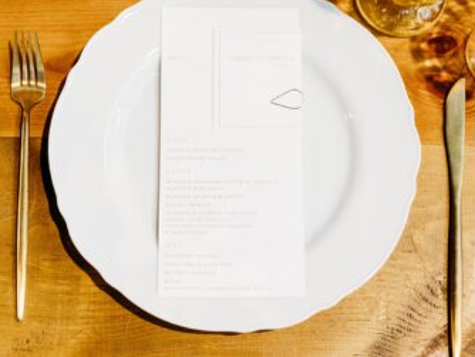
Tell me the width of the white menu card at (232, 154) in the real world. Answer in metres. 0.102 m
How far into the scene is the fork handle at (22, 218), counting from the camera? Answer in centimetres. 73.1 cm
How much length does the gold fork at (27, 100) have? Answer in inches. 8.5 in
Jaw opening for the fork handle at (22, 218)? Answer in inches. 0.3 in
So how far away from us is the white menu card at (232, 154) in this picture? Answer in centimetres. 74.2 cm
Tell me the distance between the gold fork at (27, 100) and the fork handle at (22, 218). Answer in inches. 3.6 in
